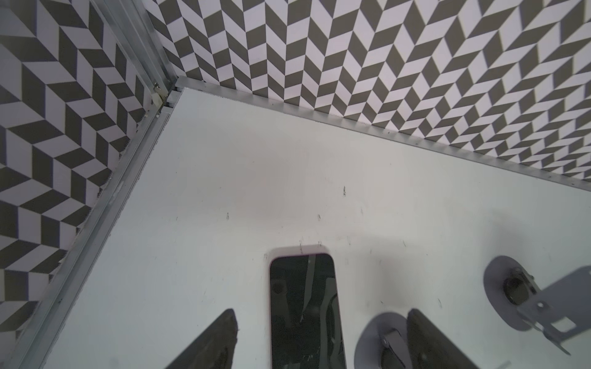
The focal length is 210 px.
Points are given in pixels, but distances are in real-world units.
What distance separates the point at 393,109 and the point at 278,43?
7.76 inches

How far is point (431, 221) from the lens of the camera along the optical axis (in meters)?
0.304

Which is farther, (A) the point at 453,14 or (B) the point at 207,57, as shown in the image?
(B) the point at 207,57

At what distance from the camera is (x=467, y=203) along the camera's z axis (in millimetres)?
330

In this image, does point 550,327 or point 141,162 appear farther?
point 141,162

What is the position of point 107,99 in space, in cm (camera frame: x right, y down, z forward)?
(-26.3, -11.6, 26.6)

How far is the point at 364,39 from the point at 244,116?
0.624 feet

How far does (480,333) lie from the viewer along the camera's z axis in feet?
0.834

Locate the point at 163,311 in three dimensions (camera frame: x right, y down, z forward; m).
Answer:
(-0.147, 0.107, 0.204)

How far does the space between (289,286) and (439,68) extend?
0.321 metres

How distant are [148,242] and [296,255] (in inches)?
6.41

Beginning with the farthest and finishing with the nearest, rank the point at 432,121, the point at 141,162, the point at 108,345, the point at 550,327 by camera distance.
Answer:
1. the point at 432,121
2. the point at 141,162
3. the point at 550,327
4. the point at 108,345

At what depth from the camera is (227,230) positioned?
9.55 inches

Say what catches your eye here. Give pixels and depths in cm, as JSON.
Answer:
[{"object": "grey stand", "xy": [369, 332], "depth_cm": 23.0}, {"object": "phone", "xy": [303, 303], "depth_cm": 22.6}, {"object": "counter", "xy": [255, 176], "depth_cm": 27.7}]

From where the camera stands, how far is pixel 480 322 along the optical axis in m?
0.260

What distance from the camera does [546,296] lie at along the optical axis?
21.7cm

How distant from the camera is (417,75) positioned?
28.7 cm

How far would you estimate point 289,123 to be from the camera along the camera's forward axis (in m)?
0.326
